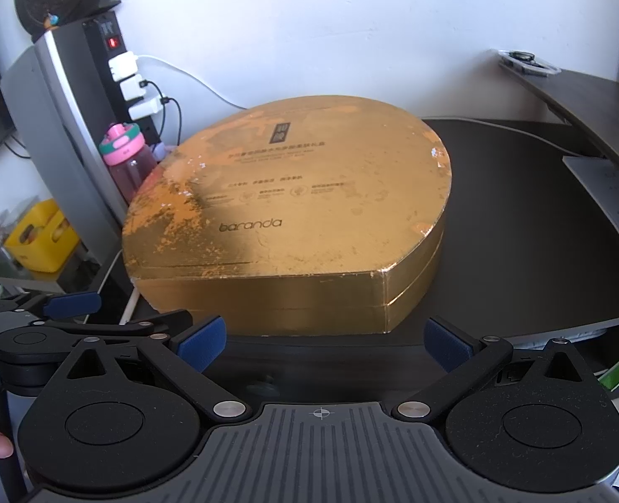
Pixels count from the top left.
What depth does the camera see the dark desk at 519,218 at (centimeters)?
30.3 cm.
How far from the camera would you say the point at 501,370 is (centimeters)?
About 7.2 cm.
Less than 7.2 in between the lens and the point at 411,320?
No
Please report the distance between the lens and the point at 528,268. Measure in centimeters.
Maybe 25.5 cm.
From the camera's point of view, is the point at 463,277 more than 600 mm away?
No
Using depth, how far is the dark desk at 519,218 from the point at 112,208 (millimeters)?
It comes to 685 mm.
